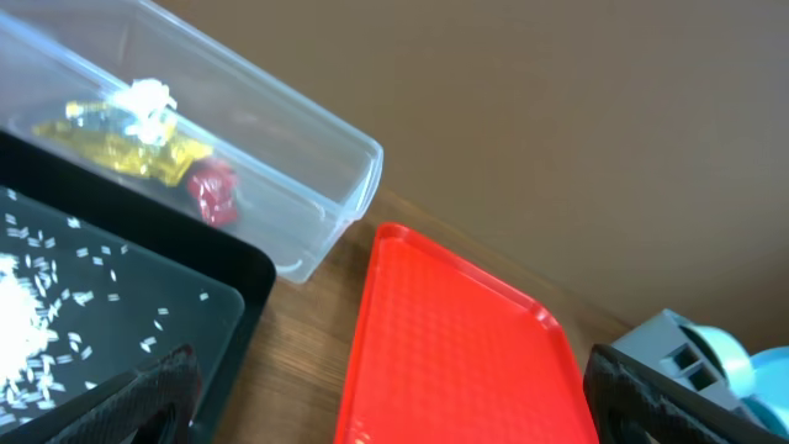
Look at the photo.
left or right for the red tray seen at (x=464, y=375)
Going by the photo, right.
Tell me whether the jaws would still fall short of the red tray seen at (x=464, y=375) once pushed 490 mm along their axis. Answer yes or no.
no
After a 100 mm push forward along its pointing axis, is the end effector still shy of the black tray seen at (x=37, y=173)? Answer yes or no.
yes
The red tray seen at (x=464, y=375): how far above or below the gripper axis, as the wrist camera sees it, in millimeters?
Shift 235 mm down to line up.
